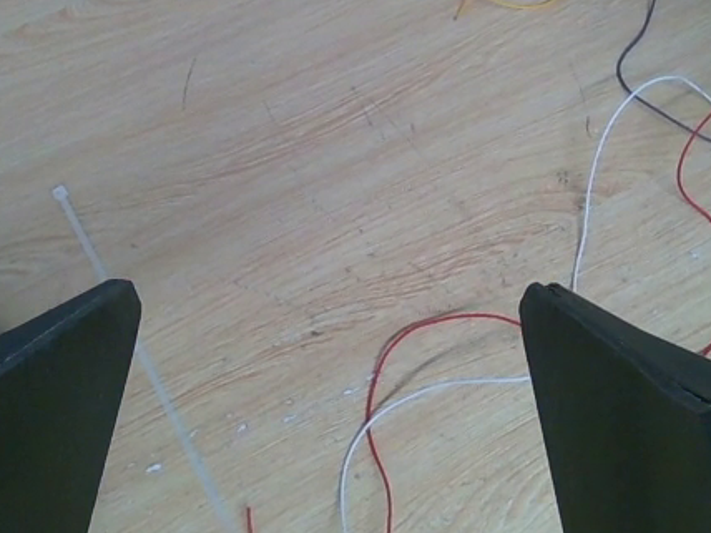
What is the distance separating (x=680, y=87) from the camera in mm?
449

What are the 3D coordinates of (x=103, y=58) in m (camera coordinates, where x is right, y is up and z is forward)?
(-0.177, 0.146, 0.439)

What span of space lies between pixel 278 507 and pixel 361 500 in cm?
4.5

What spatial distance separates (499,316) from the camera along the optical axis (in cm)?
39.4

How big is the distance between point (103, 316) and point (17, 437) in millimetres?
37

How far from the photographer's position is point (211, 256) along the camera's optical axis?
399mm

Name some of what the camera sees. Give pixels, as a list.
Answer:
- wires (680,171)
- zip tie (188,440)

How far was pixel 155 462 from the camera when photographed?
362 mm

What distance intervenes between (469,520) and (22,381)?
1.023 ft

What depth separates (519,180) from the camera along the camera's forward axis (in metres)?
0.424

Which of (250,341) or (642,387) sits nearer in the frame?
(642,387)

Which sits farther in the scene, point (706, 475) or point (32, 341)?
point (32, 341)

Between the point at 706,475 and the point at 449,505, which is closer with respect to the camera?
the point at 706,475

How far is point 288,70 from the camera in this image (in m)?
0.442

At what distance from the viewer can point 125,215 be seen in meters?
0.405

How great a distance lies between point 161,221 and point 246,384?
0.116 metres

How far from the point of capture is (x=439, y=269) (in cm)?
40.3

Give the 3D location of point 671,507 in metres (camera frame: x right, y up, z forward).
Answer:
(0.041, -0.031, 0.087)
